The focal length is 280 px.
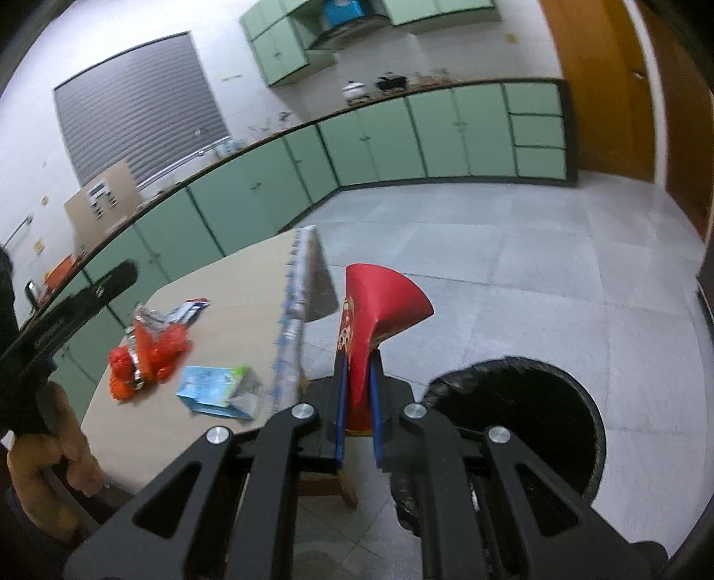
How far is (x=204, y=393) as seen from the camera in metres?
0.267

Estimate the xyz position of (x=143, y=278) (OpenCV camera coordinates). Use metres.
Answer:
(-1.338, -0.089, 1.305)

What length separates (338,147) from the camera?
2238mm

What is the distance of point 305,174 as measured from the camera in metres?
2.197

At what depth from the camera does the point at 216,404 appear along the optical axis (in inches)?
10.07

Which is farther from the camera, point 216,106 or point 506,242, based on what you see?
point 216,106

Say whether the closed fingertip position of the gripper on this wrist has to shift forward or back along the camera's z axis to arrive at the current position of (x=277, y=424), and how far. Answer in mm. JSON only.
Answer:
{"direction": "back", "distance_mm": 58}

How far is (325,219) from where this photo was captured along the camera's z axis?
2091 mm

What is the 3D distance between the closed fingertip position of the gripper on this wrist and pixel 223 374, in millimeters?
228

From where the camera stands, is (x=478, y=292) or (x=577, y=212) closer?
(x=478, y=292)

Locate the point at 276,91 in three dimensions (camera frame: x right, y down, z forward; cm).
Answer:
(-89.4, -216.0, 225.6)

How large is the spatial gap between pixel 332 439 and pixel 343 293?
119.0 centimetres

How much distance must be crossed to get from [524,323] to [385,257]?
77.4 centimetres

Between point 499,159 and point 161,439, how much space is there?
213.3 cm

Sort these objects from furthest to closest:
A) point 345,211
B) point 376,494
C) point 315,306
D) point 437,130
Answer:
point 345,211
point 437,130
point 315,306
point 376,494

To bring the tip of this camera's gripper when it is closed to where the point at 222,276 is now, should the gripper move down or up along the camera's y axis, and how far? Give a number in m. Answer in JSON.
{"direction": "up", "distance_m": 0.071}

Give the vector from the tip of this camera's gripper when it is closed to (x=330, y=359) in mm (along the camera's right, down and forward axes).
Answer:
(-104, 205, 839)

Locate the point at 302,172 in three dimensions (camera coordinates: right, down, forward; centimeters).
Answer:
(-49.0, -103.0, 216.8)

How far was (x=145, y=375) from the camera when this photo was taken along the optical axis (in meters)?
0.312

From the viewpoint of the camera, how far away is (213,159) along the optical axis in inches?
75.70

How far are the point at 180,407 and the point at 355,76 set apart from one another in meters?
2.900

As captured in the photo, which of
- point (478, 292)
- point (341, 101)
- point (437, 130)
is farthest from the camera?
point (341, 101)

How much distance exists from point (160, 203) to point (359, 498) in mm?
1811

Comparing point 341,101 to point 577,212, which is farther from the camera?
point 341,101

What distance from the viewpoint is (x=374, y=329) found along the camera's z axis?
0.112 meters

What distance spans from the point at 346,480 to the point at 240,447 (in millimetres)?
617

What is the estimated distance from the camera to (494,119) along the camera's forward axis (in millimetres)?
1390
